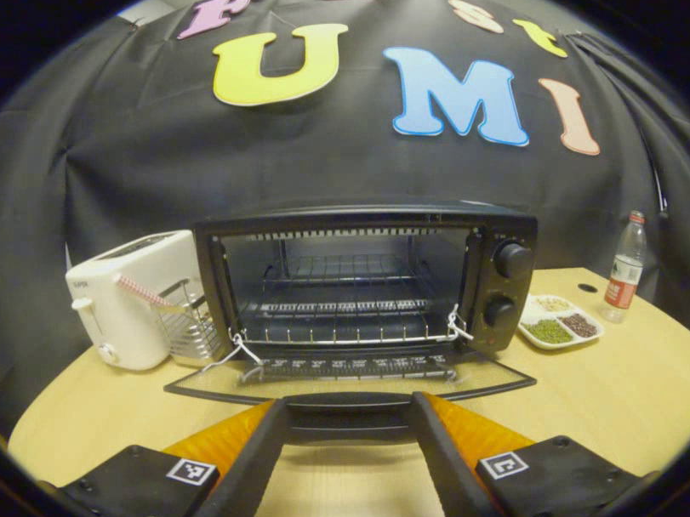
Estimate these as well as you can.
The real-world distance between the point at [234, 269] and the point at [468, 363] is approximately 312 millimeters.
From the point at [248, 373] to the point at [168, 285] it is 191 millimeters.
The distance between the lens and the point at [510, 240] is 236 millimeters.
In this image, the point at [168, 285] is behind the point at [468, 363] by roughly 51 millimeters.
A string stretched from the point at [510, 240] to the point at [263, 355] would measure 322 millimeters.
